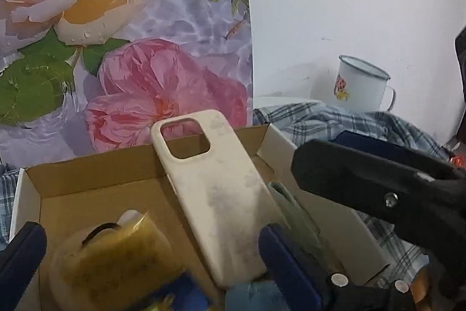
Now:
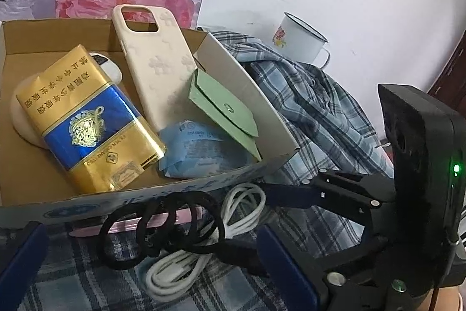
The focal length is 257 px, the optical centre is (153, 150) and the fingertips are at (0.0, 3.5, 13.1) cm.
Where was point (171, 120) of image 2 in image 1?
[240, 273]
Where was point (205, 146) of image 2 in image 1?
out of view
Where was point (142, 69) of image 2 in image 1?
[198, 211]
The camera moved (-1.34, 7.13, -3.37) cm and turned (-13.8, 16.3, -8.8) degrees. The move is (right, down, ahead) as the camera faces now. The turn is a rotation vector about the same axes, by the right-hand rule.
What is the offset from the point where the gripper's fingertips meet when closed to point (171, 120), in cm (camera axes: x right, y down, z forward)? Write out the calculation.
In image 1: (240, 273)
Lens distortion: too large to triangulate
Depth by eye ≈ 21.3 cm
Right of the camera = (x - centre x) × depth / focal length = (171 - 153) × 21.3 / 257 = 1.5 cm
Down from the camera = (y - centre y) × depth / focal length = (120 - 150) × 21.3 / 257 = -2.5 cm
From the fingertips = (right, down, depth) - fingertips = (1.5, -2.5, 21.3) - (0.0, 3.5, 13.1) = (1.5, -6.0, 8.2) cm
Between the fingers? no
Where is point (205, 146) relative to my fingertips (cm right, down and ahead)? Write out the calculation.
In image 1: out of view, so can't triangulate
Depth by eye ≈ 17.7 cm
Right of the camera = (x - centre x) × depth / focal length = (205 - 153) × 17.7 / 257 = 3.6 cm
Down from the camera = (y - centre y) × depth / focal length = (146 - 150) × 17.7 / 257 = -0.3 cm
From the fingertips = (right, down, depth) - fingertips = (3.6, -0.3, 17.7) - (0.0, 3.5, 13.1) = (3.6, -3.8, 4.6) cm
Between the fingers? no
